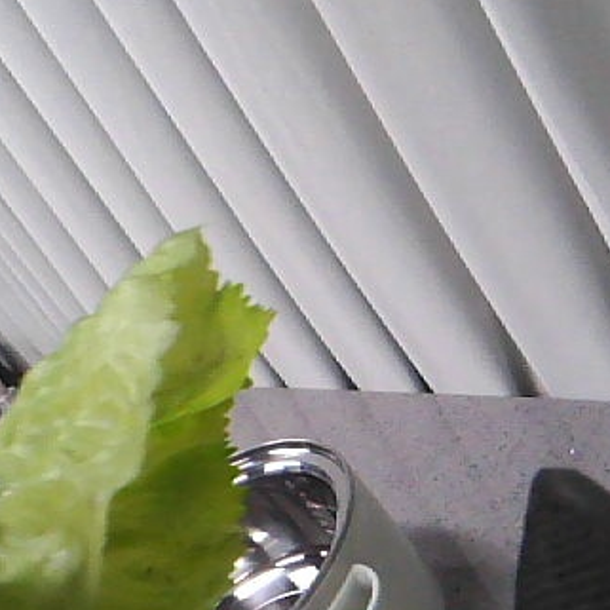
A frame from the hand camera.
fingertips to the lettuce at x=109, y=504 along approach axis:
20 mm
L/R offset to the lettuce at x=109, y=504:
left: 21 mm
